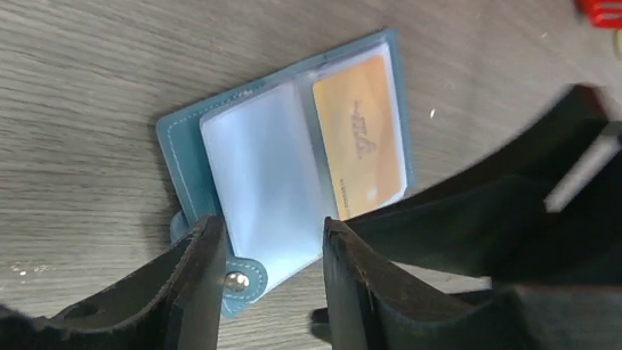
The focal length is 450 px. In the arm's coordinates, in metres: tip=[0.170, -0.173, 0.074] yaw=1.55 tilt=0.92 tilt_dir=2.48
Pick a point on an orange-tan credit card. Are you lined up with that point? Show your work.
Orange-tan credit card: pixel (352, 99)
Spot straight below the gripper: (193, 201)
Offset right in the image ~ 0.091 m
Offset up in the image ~ 0.042 m
Image right, in the arm's axes = (cos(yaw), sin(yaw)) = (cos(1.55), sin(1.55)) = (0.021, 1.000)
Image up, in the arm's axes = (-sin(yaw), cos(yaw)) = (-1.000, 0.021)
Move = offset right * image right + offset up * image up = 0.091 * (0.021, 1.000) + 0.042 * (-1.000, 0.021) = (-0.040, 0.092) m
New position = tip + move = (0.170, -0.173) + (-0.040, 0.092) = (0.130, -0.081) m
Length of the move = sqrt((-0.040)**2 + 0.092**2) = 0.100 m
Lined up (within 0.02 m)? 0.100 >= 0.02, so no
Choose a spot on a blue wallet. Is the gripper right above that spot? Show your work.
Blue wallet: pixel (186, 154)
Spot straight below the gripper: (193, 201)
Offset right in the image ~ -0.003 m
Offset up in the image ~ 0.021 m
Image right, in the arm's axes = (cos(yaw), sin(yaw)) = (cos(1.55), sin(1.55)) = (0.021, 1.000)
Image up, in the arm's axes = (-sin(yaw), cos(yaw)) = (-1.000, 0.021)
Move = offset right * image right + offset up * image up = -0.003 * (0.021, 1.000) + 0.021 * (-1.000, 0.021) = (-0.021, -0.003) m
New position = tip + move = (0.170, -0.173) + (-0.021, -0.003) = (0.149, -0.176) m
Length of the move = sqrt((-0.021)**2 + (-0.003)**2) = 0.021 m
Lined up (within 0.02 m)? 0.021 >= 0.02, so no
